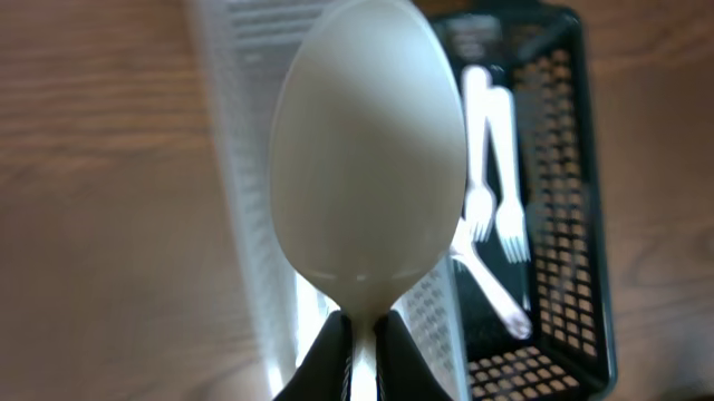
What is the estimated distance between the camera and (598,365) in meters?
0.281

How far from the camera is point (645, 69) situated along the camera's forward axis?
37.2 cm

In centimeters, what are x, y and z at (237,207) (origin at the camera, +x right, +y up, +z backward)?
(-10.2, -0.5, -30.1)

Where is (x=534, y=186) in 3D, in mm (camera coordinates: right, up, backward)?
(153, 13, -316)

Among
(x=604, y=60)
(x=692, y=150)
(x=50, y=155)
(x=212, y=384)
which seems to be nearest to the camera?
(x=50, y=155)

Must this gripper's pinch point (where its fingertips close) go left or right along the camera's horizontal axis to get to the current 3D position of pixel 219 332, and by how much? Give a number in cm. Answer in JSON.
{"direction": "left", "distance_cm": 11.7}

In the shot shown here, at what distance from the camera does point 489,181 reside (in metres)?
0.329

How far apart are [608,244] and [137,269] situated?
17.48 inches

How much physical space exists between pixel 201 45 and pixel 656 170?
461mm

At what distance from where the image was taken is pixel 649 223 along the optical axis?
1.252 feet

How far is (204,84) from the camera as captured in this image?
0.291m

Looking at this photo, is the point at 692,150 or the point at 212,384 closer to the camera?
the point at 212,384

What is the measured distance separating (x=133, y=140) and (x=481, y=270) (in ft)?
1.031

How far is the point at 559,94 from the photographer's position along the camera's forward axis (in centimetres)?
27.5

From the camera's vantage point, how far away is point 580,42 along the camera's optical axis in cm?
25.4

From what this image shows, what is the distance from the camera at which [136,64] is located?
0.281 meters

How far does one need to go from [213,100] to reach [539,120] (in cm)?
26.8

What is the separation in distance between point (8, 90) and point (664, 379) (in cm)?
66.9

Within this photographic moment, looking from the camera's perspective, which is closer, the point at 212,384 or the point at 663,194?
the point at 212,384

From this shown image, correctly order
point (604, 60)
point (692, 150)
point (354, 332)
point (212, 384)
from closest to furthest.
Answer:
point (354, 332) < point (212, 384) < point (604, 60) < point (692, 150)

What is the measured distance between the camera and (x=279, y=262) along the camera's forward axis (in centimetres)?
30.9

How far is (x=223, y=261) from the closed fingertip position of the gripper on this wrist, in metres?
0.234

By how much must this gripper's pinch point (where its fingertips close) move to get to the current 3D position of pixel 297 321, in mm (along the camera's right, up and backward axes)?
(-53, -70, -217)

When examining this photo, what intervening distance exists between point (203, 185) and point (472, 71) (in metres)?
0.250

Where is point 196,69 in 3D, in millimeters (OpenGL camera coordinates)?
(-131, 106, -290)

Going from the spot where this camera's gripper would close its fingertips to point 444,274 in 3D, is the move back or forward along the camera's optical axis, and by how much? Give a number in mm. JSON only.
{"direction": "forward", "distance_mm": 145}
